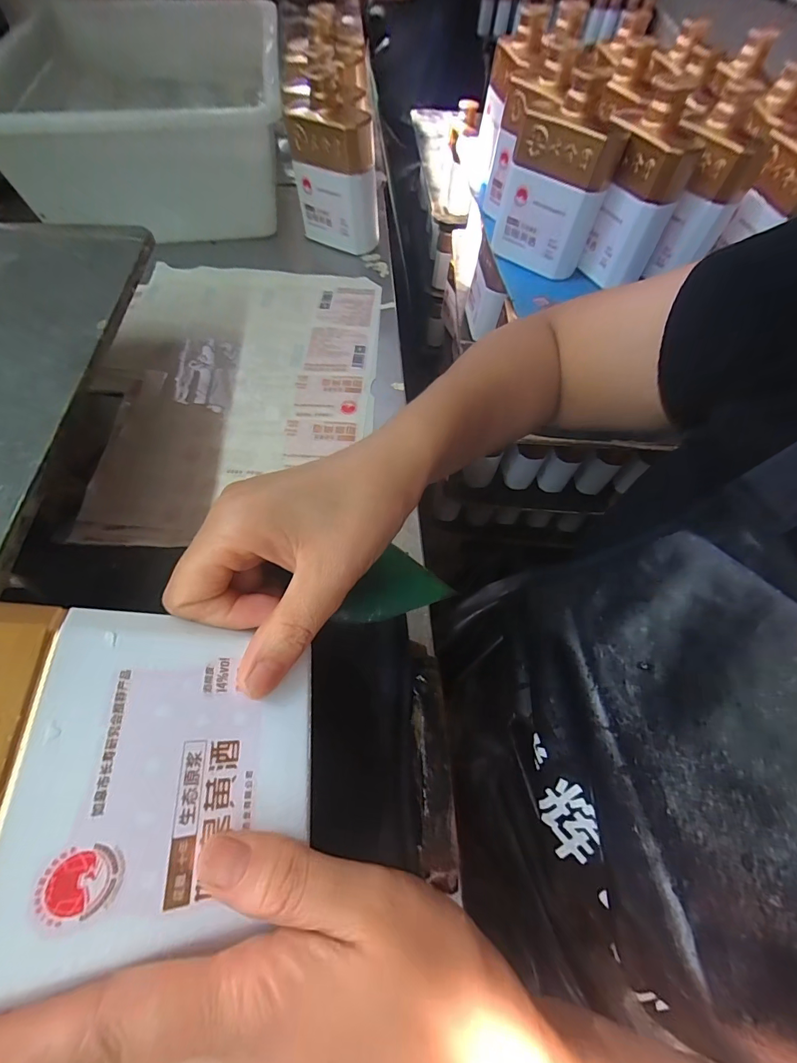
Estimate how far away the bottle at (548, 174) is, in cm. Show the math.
Edges: (576, 66), (534, 273)
Real size ≈ 24.4 cm
Apparent size = √((576 − 534)² + (273 − 66)²) = 211 px
Focal length ≈ 410 px
Depth = focal length × real size / apparent size = 410 × 24.4 / 211 = 47.4 cm
